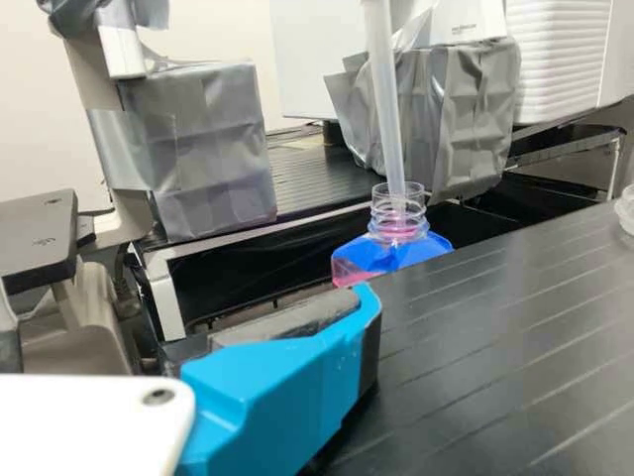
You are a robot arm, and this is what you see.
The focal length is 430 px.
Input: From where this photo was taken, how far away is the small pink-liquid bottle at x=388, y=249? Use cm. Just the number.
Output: 26.9
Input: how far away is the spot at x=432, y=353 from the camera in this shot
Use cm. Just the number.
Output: 17.4
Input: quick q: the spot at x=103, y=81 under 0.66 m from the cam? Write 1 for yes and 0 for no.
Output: 1
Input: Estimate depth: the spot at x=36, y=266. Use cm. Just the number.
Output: 23.9
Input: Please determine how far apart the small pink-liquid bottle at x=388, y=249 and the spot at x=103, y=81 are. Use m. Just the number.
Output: 0.208
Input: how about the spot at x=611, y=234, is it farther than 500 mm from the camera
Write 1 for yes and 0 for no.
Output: 0
